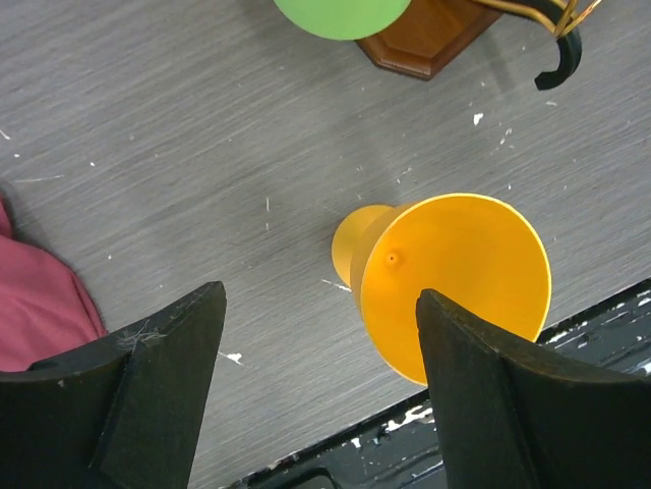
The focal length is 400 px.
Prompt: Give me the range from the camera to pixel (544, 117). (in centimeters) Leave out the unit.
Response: 32.9

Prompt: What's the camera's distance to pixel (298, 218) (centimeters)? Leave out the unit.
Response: 32.2

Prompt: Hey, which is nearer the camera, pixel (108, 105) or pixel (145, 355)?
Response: pixel (145, 355)

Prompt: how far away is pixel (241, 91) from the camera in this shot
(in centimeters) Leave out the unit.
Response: 30.9

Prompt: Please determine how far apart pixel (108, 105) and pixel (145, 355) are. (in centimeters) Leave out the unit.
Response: 28.5

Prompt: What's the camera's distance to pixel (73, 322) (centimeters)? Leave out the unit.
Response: 30.2

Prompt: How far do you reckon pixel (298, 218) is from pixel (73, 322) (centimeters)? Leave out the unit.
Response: 19.0

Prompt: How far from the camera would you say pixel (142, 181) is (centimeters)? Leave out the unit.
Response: 31.0

